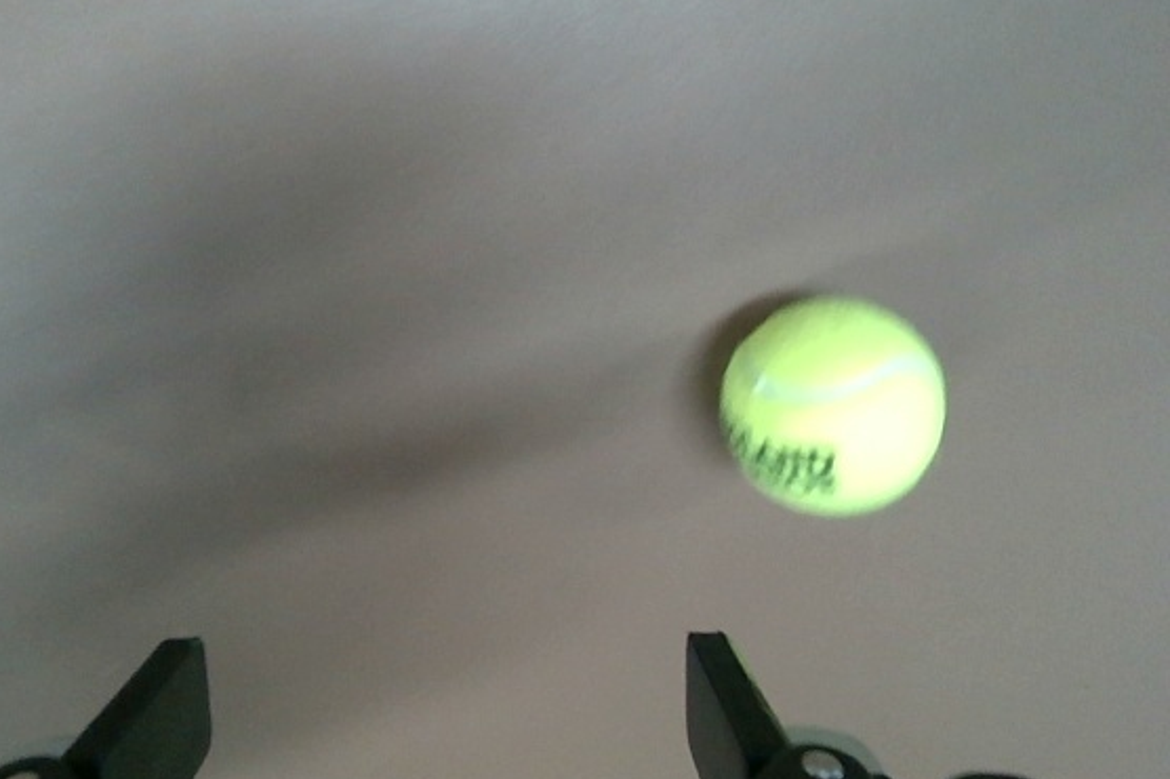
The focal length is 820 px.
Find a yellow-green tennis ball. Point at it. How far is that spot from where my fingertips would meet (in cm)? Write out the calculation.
Where the fingertips would meet: pixel (448, 651), depth ≈ 16.4 cm
Yellow-green tennis ball: pixel (836, 388), depth ≈ 24.0 cm
Ahead = object depth - fingertip depth = 24.0 - 16.4 = 7.6 cm
Right of the fingertips ≈ 11.0 cm
Down from the fingertips ≈ -5.0 cm
Total distance = sqrt(ahead^2 + right^2 + down^2) = sqrt(7.6^2 + 11.0^2 + (-5.0)^2) = 14.3 cm
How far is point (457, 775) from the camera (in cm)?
35.3
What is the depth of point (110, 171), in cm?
24.7
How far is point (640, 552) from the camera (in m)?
0.32
